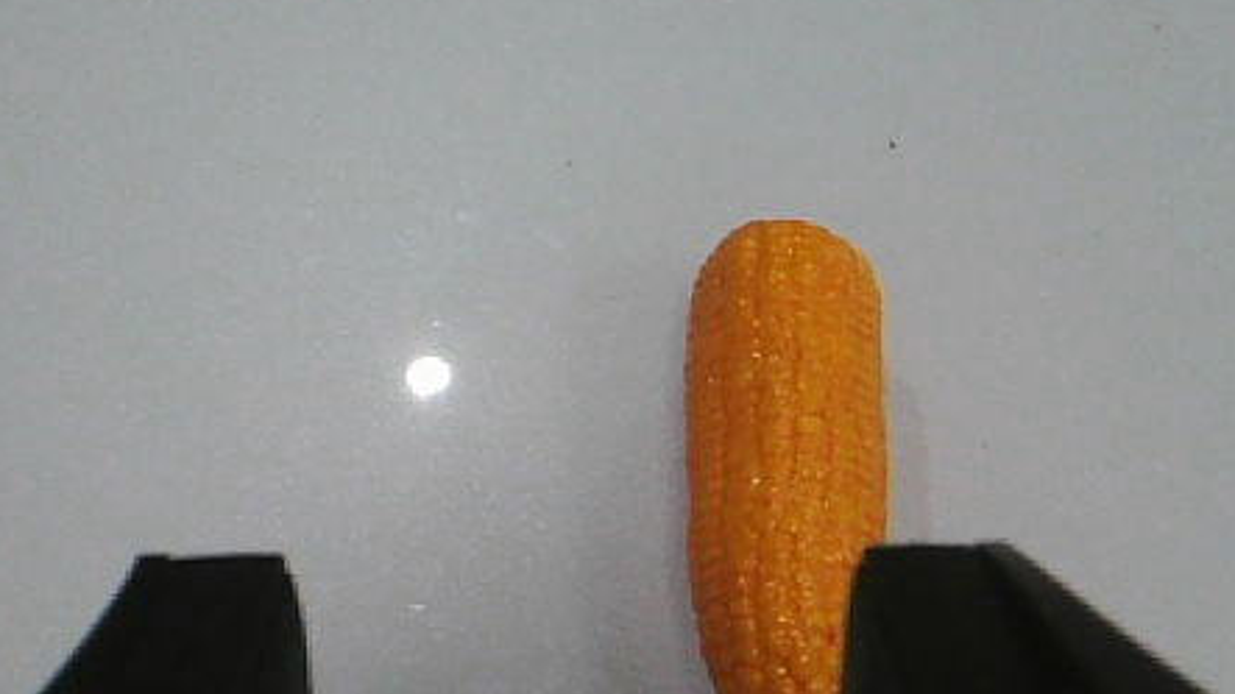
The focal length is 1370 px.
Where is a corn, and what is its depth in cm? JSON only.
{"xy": [787, 466], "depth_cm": 31.7}
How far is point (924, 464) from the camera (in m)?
0.36
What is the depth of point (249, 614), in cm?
10.3
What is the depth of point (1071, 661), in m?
0.09
